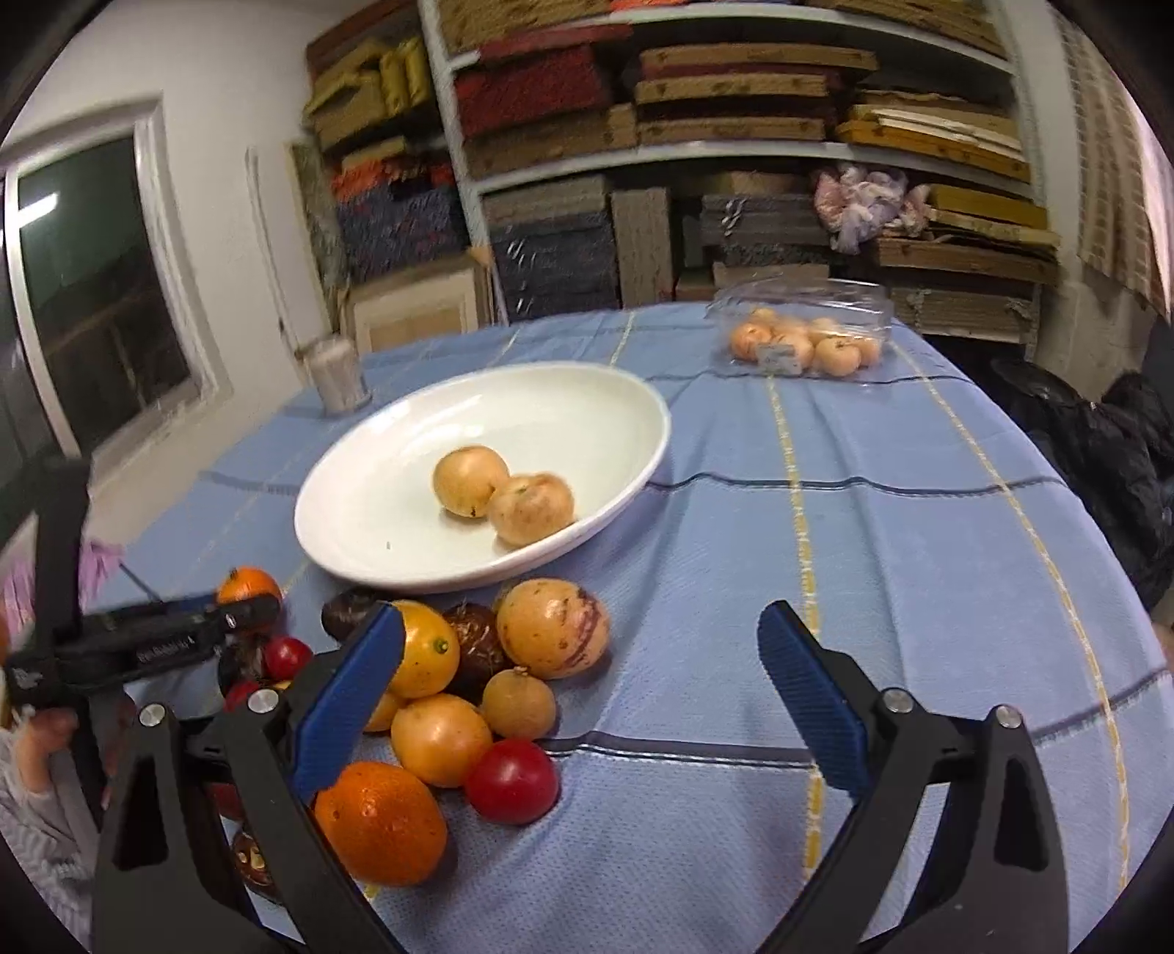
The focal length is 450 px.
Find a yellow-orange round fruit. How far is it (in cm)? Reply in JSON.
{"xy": [552, 627], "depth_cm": 15.8}
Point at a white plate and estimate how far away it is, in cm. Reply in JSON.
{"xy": [368, 518], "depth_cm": 28.8}
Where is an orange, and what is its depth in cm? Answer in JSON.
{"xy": [430, 664], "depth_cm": 14.3}
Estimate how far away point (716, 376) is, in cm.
39.7
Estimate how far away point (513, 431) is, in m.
0.359
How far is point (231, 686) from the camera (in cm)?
16.6
